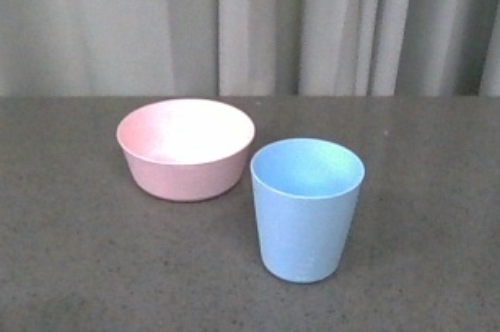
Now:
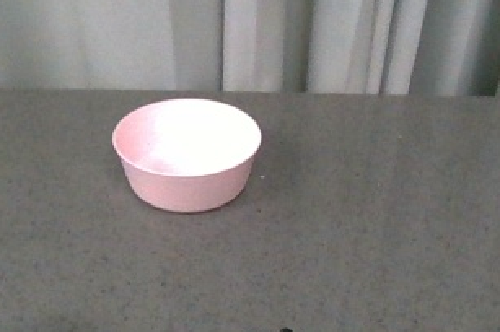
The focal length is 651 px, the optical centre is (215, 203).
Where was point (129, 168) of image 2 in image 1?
[132, 160]
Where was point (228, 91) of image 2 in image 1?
[224, 96]
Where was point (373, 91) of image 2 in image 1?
[361, 92]
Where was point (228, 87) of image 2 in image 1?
[224, 91]
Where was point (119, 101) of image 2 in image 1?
[122, 106]
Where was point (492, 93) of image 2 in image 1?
[474, 92]
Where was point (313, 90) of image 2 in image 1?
[304, 92]
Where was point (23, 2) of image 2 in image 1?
[30, 15]
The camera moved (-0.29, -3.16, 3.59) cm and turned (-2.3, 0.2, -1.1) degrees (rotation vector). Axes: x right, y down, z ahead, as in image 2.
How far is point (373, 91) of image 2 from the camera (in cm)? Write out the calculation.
Same point in image 1: (361, 92)
Lens distortion: small
With the camera's turn undone = (361, 92) rotated by (2.3, -0.2, 1.1) degrees = (362, 68)
Disparity in y = 68 - 91 = -23 px
Pixels from centre = 68 - 203 = -135 px
Depth = (focal length · move down - pixels from centre · move ahead) / disparity = (651 · (-3.16) - (-135) · 3.59) / (-23) = (-2057.16 - (-484.65)) / (-23) = -1572.51 / (-23) = 68.4 cm
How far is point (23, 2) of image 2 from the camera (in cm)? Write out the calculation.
Same point in image 1: (30, 15)
Lens distortion: small
With the camera's turn undone = (30, 15) rotated by (2.3, -0.2, 1.1) degrees = (29, -17)
Disparity in y = -17 - 2 = -19 px
Pixels from centre = -17 - 203 = -220 px
Depth = (focal length · move down - pixels from centre · move ahead) / disparity = (651 · (-3.16) - (-220) · 3.59) / (-19) = (-2057.16 - (-789.8)) / (-19) = -1267.36 / (-19) = 66.7 cm
